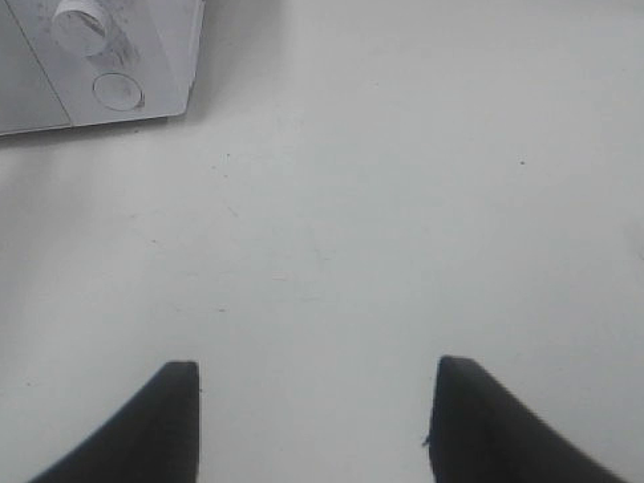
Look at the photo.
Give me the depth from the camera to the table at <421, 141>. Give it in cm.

50.1 cm.

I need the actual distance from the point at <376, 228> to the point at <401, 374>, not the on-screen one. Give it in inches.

4.3 in.

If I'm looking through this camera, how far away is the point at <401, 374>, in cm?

38.2 cm.

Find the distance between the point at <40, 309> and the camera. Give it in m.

0.440 m.

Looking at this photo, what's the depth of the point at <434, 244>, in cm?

43.8 cm.

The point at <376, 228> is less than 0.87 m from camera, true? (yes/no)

Yes.

